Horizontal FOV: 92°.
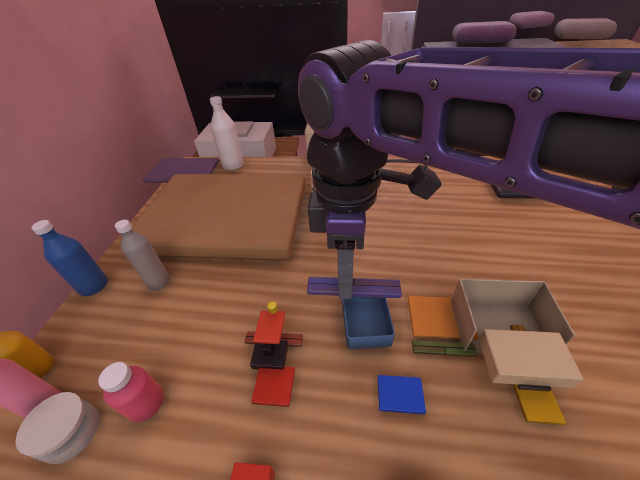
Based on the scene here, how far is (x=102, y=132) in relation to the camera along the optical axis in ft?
5.483

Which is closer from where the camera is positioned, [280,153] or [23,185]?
[23,185]

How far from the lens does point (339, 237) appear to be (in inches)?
12.48

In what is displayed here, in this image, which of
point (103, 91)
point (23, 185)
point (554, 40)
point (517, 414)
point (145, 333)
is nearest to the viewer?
point (517, 414)

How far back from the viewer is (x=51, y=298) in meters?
1.406

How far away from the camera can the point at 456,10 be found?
2907mm

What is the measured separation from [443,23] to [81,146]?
10.569 ft

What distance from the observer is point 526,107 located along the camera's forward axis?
13.7 centimetres

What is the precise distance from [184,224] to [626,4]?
419.9cm

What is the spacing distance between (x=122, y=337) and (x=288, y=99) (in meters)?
1.794

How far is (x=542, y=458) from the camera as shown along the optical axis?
0.517 meters

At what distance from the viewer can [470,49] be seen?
0.631ft

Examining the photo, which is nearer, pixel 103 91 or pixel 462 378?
pixel 462 378

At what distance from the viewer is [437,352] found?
650mm

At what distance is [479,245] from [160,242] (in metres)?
0.909

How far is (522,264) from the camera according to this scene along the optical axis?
2.710ft

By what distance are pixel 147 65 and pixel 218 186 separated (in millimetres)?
1555

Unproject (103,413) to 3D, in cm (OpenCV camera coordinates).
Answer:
(-42.3, 33.9, 60.4)

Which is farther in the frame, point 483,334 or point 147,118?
point 147,118

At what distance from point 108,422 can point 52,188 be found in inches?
50.42

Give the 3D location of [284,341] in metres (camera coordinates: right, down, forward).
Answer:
(-0.077, 0.221, 0.673)

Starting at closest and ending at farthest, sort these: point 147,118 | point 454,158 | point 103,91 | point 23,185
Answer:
1. point 454,158
2. point 23,185
3. point 103,91
4. point 147,118

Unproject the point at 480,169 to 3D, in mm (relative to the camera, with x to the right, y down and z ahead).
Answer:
(87, -38, 167)
